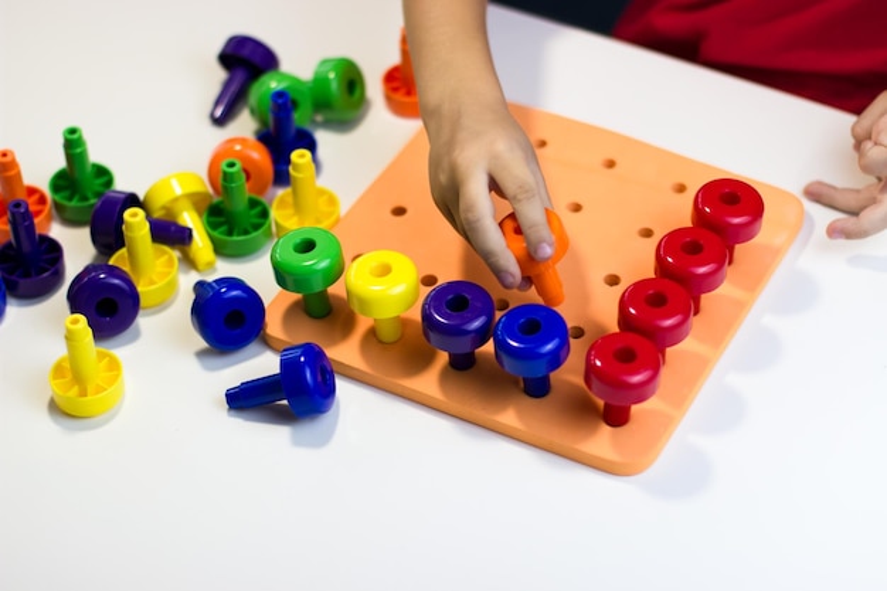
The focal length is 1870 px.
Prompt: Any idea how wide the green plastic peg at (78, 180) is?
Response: 3.1 cm.

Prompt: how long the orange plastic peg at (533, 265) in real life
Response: 4.7 cm.

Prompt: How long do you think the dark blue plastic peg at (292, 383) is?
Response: 4.9 cm.

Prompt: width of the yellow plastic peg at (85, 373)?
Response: 3.2 cm.

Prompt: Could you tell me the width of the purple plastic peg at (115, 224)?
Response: 2.6 cm.

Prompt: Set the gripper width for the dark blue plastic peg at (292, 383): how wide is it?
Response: 3.1 cm.

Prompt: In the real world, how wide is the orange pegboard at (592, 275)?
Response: 17.0 cm.

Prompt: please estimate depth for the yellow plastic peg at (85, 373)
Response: 82.9 cm.

